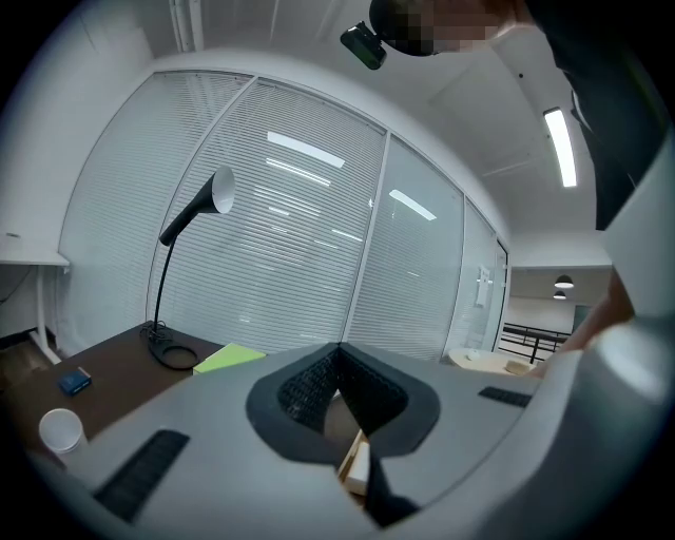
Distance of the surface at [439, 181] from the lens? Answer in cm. 117.6
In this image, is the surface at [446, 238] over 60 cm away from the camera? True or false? true
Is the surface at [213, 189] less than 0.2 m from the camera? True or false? false
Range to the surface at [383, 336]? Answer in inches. 36.8
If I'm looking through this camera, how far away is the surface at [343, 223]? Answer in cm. 83.6
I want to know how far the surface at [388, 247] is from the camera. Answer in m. 0.943
